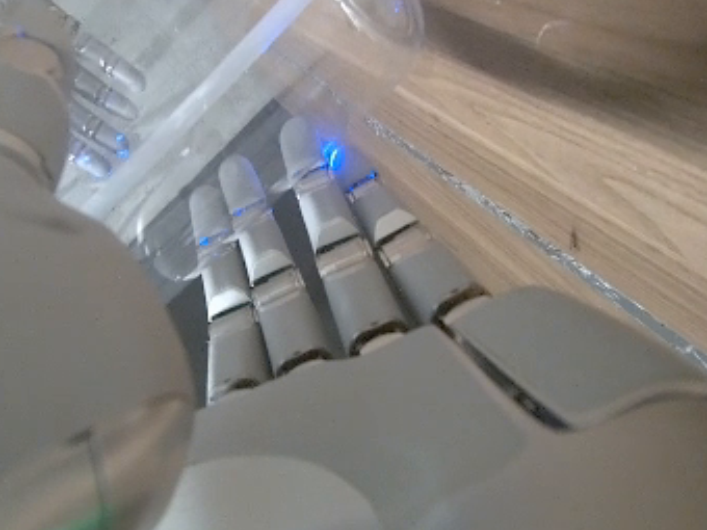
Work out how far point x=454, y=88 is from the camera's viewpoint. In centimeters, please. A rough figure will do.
24

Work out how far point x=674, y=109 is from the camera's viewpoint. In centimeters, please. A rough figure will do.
14

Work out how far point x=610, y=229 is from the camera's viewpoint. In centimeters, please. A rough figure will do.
22

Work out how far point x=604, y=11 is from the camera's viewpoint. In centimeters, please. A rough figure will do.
14

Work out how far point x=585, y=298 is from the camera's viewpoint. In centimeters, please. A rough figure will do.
31

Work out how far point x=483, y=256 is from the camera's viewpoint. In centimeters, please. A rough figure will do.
45

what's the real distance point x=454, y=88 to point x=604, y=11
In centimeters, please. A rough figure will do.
11

